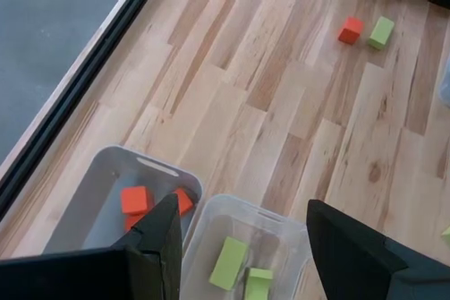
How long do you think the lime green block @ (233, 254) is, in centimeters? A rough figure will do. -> 6
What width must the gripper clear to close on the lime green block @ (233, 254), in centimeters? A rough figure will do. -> 3
